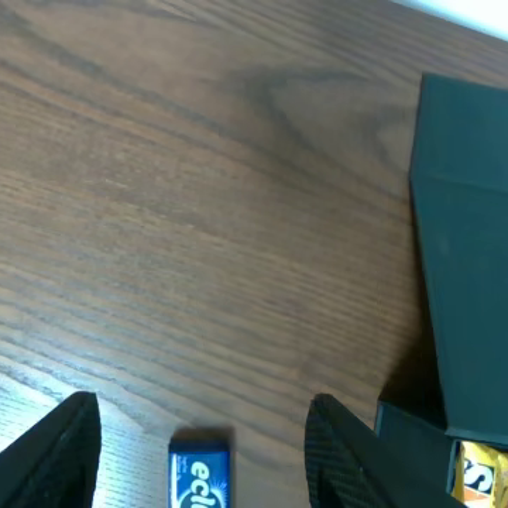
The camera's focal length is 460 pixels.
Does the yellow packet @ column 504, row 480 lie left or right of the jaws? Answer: right
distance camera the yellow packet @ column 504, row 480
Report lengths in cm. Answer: 26.2
